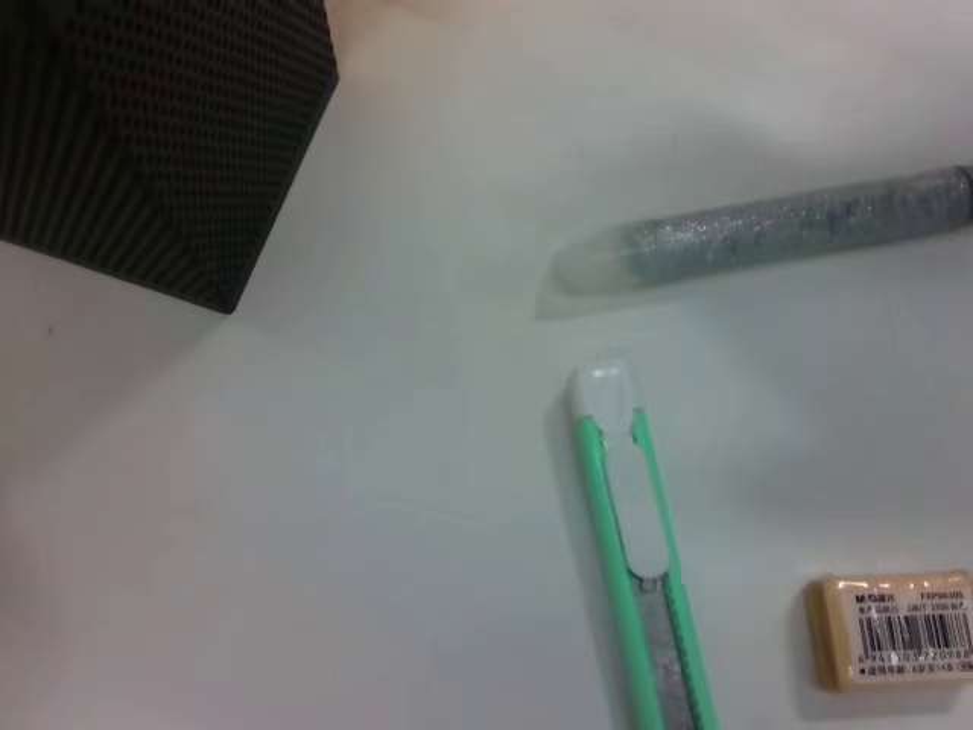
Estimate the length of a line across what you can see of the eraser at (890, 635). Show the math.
Physical size ≈ 2.2 cm
Edges: (888, 575), (892, 685)
Apparent size = √((892 − 888)² + (685 − 575)²) = 110 px
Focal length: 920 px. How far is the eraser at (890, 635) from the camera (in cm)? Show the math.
Distance from the camera = focal length × physical size ÷ apparent size = 920 × 2.2 ÷ 110 = 18.4 cm
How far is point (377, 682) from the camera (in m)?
0.19
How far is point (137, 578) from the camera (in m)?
0.20
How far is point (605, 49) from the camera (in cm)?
24.2
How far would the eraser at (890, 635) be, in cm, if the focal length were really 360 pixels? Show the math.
Distance from the camera = focal length × physical size ÷ apparent size = 360 × 2.2 ÷ 110 = 7.2 cm
